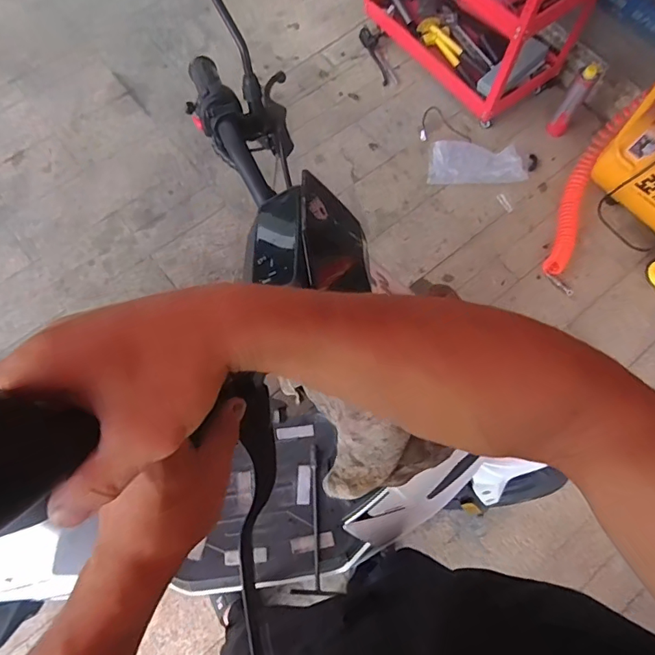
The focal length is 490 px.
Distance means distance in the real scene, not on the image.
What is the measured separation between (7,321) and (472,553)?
1428 mm

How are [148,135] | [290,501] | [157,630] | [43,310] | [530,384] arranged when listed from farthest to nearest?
1. [148,135]
2. [43,310]
3. [157,630]
4. [290,501]
5. [530,384]

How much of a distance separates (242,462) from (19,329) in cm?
85.2

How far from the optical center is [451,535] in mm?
1233

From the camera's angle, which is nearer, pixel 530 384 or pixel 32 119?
pixel 530 384

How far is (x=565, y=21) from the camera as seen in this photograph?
1.507m

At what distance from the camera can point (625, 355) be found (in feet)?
4.665

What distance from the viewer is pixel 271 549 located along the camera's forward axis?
91.7 cm

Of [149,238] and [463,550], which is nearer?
[463,550]

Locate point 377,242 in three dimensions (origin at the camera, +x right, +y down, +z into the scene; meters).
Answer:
(0.151, -0.255, 1.467)

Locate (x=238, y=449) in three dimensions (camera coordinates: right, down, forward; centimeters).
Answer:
(-18.2, 25.1, 100.2)

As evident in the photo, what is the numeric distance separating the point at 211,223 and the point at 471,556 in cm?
118.6

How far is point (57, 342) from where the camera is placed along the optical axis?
20.2 centimetres

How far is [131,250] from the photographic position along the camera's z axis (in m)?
1.493

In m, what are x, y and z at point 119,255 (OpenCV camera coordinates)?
(-0.637, -0.219, 1.489)

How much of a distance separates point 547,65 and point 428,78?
1.188 feet

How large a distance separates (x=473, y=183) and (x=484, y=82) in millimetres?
310

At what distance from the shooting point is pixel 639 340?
141.1cm

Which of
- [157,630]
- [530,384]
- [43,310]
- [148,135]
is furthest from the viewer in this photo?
[148,135]

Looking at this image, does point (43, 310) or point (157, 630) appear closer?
point (157, 630)

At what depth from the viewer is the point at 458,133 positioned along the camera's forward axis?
1582 millimetres

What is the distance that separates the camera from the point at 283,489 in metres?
0.985

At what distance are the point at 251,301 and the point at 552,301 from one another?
55.24 inches
